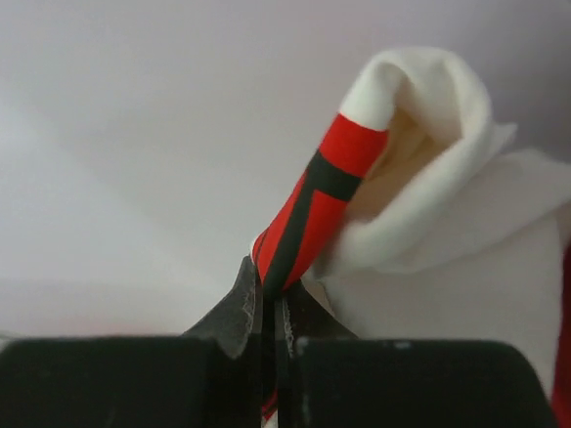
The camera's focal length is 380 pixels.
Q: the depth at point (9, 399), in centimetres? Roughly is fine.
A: From where the picture was taken, point (9, 399) is about 3 centimetres away.
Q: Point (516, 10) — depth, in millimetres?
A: The estimated depth of point (516, 10) from the camera is 231 millimetres.
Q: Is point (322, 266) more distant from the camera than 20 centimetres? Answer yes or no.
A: No
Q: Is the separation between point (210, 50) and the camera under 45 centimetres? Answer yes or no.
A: Yes
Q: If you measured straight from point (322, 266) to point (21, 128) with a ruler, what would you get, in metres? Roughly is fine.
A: The direct distance between point (322, 266) and point (21, 128) works out to 0.33 metres.
